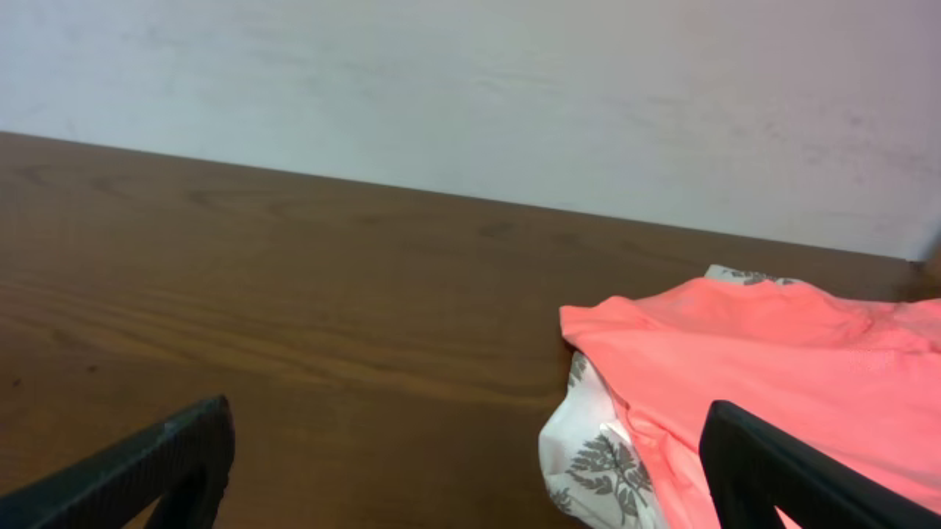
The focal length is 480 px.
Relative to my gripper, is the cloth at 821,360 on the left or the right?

right

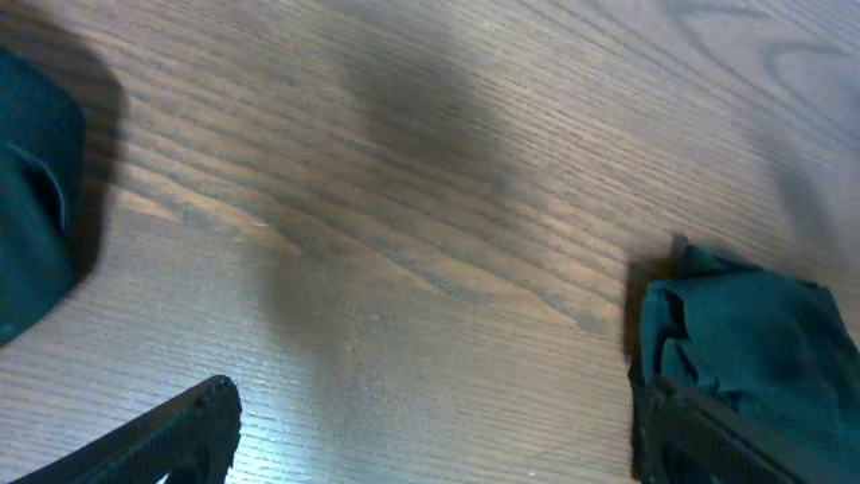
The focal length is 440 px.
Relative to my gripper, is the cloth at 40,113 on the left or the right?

left

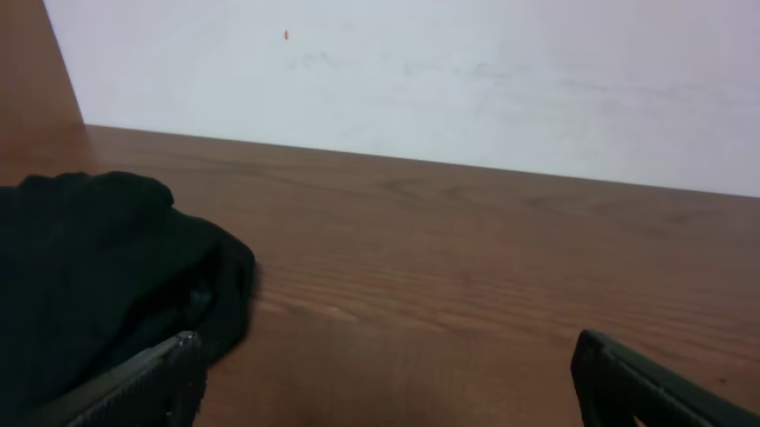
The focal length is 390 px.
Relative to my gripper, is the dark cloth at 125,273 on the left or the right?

left

